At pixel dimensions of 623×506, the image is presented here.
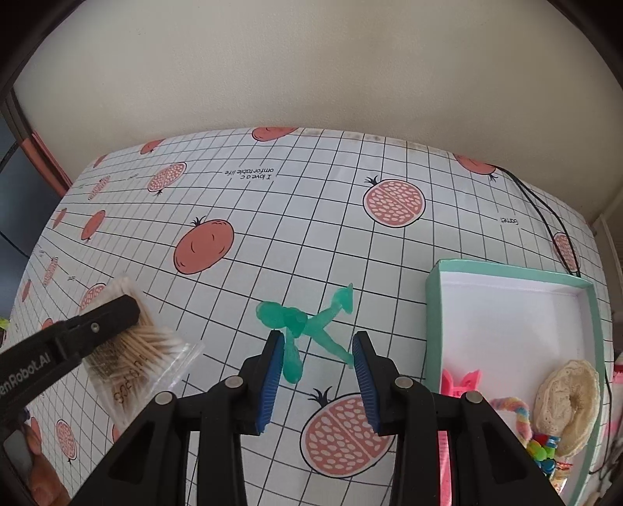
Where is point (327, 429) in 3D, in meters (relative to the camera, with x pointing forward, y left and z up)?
(0.142, -0.008, -0.109)

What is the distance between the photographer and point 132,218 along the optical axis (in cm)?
26.3

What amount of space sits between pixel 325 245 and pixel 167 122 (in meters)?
0.51

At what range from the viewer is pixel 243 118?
1.194ft

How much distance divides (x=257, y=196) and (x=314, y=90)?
0.705ft

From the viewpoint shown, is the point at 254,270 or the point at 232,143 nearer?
the point at 254,270

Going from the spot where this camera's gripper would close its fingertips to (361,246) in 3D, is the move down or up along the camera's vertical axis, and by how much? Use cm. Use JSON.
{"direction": "up", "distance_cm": 6.1}

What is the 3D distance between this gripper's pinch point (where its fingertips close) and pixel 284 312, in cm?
2.7

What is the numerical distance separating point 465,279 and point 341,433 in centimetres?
15.4

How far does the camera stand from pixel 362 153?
26.5cm

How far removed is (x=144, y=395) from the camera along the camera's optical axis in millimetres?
99

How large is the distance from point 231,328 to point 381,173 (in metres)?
0.22

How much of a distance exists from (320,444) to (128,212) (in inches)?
14.95

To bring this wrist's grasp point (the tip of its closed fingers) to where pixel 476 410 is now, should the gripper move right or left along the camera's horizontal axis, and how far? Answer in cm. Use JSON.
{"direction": "right", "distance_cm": 4.9}

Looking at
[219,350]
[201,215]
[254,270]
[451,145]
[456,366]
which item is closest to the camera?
[456,366]

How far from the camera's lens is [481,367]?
0.14 metres

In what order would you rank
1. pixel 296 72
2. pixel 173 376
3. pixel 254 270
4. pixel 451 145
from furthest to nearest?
pixel 451 145, pixel 296 72, pixel 254 270, pixel 173 376

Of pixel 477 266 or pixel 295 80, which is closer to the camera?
pixel 477 266

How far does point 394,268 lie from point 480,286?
81 mm

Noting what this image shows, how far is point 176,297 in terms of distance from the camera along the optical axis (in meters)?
0.20

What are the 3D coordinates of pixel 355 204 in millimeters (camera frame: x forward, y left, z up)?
(227, -39, 68)

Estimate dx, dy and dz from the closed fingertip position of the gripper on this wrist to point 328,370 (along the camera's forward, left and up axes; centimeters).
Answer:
(3.3, -0.8, -3.3)

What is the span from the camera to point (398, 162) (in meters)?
0.25

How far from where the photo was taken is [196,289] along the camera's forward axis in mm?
201

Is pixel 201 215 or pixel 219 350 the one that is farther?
pixel 201 215

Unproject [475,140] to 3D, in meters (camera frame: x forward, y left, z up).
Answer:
(0.271, -0.252, 0.211)

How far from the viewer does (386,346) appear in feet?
0.54
